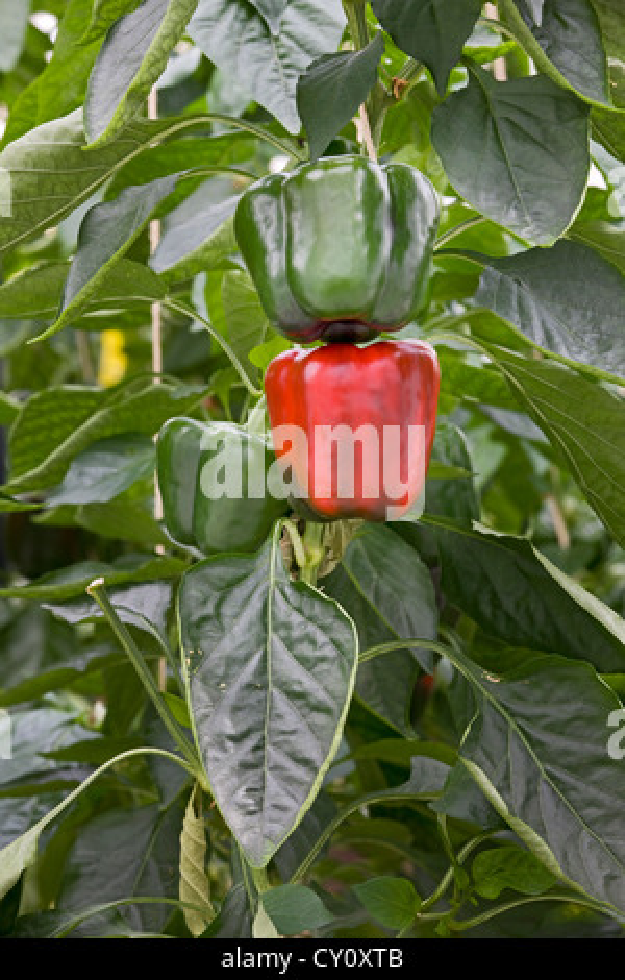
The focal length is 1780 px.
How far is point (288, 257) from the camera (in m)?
0.791
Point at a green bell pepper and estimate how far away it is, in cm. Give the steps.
Position in the image: (340, 247)
Opposite edges: (246, 263), (436, 230)
Apparent size = √((436 − 246)² + (263 − 230)²) = 193 px
Actual size ≈ 8.5 cm
Distance from the camera = focal length × actual size ÷ apparent size = 1780 × 8.5 ÷ 193 = 78.4 cm
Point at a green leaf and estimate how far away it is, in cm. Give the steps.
Position in the image: (263, 689)
Opposite edges: (255, 555), (271, 855)
Apparent size = √((271 − 255)² + (855 − 555)²) = 300 px
Actual size ≈ 13.2 cm
Distance from the camera = focal length × actual size ÷ apparent size = 1780 × 13.2 ÷ 300 = 78.3 cm
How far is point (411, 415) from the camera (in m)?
0.812
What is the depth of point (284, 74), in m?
0.877
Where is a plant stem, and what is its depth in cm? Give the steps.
Position in the image: (144, 674)
Opposite edges: (92, 582), (205, 782)
Apparent size = √((205 − 92)² + (782 − 582)²) = 230 px
Actual size ≈ 11.1 cm
Distance from the camera = focal length × actual size ÷ apparent size = 1780 × 11.1 ÷ 230 = 85.9 cm
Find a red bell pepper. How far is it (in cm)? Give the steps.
Position in the image: (355, 426)
Opposite edges: (340, 518), (365, 347)
Apparent size = √((365 − 340)² + (518 − 347)²) = 173 px
Actual size ≈ 7.8 cm
Distance from the camera = focal length × actual size ÷ apparent size = 1780 × 7.8 ÷ 173 = 80.3 cm
